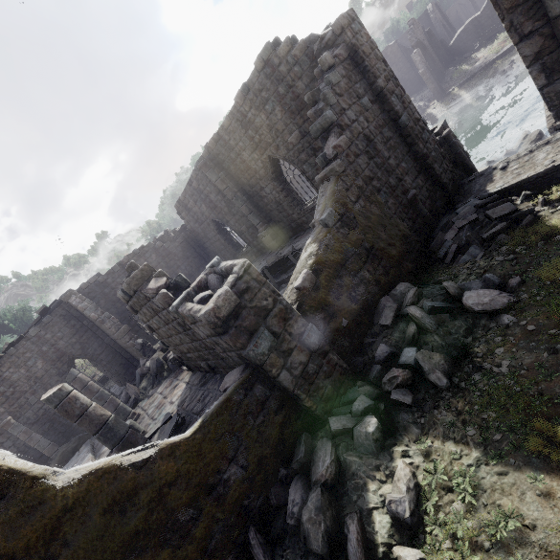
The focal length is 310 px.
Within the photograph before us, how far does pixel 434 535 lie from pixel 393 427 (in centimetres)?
168

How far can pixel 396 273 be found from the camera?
8.82 m

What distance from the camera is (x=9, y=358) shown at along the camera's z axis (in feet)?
63.0

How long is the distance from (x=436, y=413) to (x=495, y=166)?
384 inches

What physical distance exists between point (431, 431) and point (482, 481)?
1.08 m

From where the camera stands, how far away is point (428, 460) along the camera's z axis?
4.73m

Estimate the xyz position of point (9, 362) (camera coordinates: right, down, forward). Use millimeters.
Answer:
(-16355, 4969, 19155)

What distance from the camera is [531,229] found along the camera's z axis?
7.54 meters

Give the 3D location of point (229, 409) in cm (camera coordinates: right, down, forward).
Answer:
(-90, 231, 553)

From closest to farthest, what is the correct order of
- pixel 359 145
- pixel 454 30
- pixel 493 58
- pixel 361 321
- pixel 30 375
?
1. pixel 361 321
2. pixel 359 145
3. pixel 30 375
4. pixel 493 58
5. pixel 454 30

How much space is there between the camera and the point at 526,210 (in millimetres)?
8180

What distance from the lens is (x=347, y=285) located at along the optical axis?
771cm

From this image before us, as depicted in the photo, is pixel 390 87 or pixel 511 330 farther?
pixel 390 87

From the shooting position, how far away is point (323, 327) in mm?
7088

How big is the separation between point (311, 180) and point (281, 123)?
111 inches

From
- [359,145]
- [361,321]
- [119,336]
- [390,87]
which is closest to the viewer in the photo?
[361,321]

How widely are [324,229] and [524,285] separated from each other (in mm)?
4594

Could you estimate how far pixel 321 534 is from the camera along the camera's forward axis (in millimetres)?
4322

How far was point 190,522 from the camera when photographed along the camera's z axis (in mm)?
4917

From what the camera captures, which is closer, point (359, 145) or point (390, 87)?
point (359, 145)

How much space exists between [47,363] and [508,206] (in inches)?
998

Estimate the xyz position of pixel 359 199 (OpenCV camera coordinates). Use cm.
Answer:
(234, -235, 886)

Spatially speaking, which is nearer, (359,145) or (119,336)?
(359,145)
